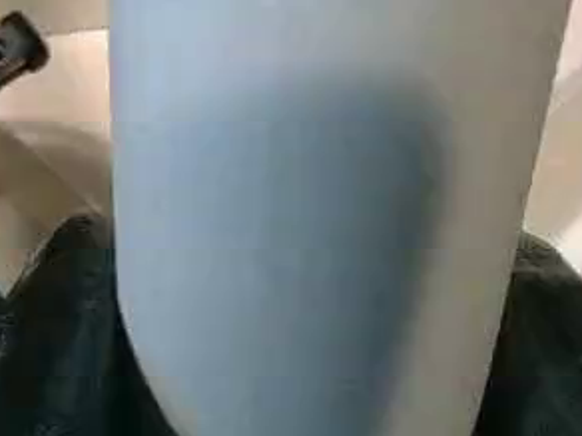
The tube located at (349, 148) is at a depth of 6.1 centimetres.
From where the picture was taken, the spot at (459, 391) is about 7.7 centimetres away.
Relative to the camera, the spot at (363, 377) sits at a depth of 7.1 centimetres.
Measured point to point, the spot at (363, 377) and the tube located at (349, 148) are 2.2 centimetres apart.
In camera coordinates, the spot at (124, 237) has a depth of 7.5 centimetres.
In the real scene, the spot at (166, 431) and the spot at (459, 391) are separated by 2.9 centimetres, point to point.
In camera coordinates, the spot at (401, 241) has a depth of 6.5 centimetres.
